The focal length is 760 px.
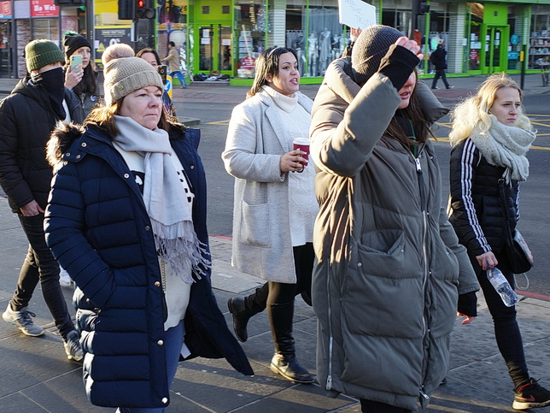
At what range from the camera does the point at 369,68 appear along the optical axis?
2839 mm

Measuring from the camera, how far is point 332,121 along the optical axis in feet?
9.62

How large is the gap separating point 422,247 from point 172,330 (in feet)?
3.56

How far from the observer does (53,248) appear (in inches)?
113

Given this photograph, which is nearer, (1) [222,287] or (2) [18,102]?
(2) [18,102]

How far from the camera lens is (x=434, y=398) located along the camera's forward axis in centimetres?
409

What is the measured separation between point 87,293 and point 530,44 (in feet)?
120

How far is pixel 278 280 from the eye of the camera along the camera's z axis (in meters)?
4.23

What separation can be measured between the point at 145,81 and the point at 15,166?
196 cm

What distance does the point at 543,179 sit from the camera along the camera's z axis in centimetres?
1071

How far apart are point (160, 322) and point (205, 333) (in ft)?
1.03

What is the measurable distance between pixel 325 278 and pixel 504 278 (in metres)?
1.46

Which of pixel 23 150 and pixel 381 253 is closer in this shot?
pixel 381 253

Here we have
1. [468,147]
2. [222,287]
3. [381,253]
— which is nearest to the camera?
[381,253]

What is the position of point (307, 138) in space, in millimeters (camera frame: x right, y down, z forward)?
(178, -379, 4194)

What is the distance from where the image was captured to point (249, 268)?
171 inches

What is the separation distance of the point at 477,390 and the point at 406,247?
1742 mm

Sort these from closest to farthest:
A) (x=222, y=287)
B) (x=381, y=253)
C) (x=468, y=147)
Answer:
(x=381, y=253) < (x=468, y=147) < (x=222, y=287)

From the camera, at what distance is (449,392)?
4143 millimetres

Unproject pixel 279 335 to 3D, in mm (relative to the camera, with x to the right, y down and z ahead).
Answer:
(27, 745, 4371)

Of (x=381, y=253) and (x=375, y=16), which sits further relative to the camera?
(x=375, y=16)

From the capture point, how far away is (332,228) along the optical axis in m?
2.94

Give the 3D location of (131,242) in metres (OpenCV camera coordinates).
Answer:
(-0.55, 0.14, 2.90)
